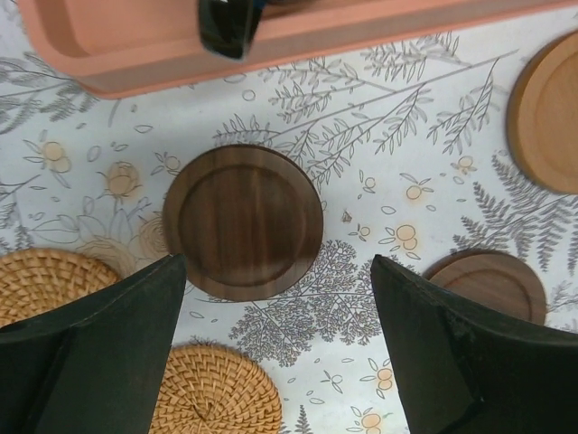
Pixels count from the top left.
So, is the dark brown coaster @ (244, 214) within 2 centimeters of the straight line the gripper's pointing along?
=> no
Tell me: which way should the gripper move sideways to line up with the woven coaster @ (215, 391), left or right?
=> left
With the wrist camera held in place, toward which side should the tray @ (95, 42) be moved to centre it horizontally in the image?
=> right
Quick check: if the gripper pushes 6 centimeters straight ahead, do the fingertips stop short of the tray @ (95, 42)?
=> yes
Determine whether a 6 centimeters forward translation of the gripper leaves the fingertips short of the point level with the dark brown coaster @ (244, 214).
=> no
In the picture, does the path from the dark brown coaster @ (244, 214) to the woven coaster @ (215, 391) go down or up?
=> down
